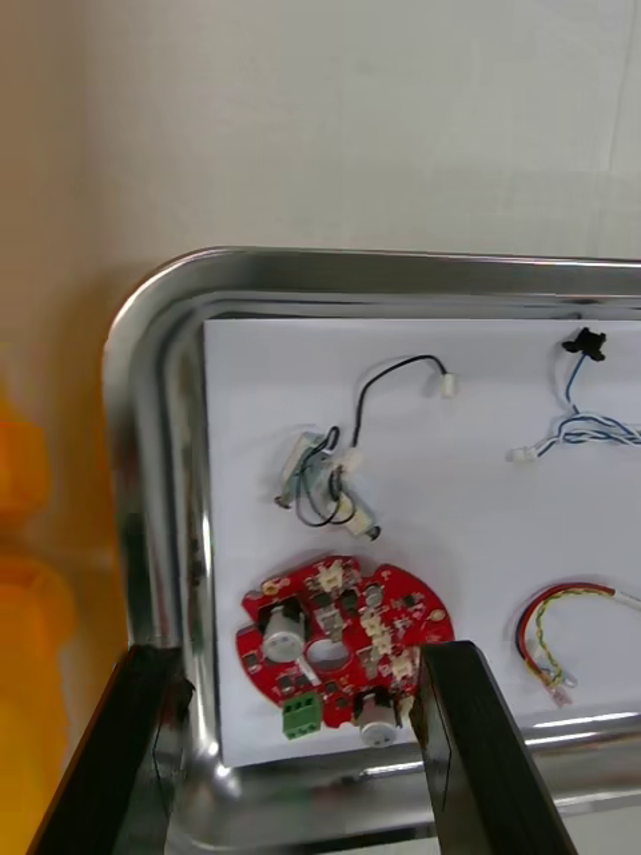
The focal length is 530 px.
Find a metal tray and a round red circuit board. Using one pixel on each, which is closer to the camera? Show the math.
Metal tray: pixel (154, 366), depth: about 16.2 cm
Round red circuit board: pixel (381, 624), depth: about 21.3 cm
Depths: 16.2 < 21.3
Closer to the camera: metal tray
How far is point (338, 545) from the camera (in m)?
0.214
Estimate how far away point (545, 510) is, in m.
0.224
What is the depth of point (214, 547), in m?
0.206
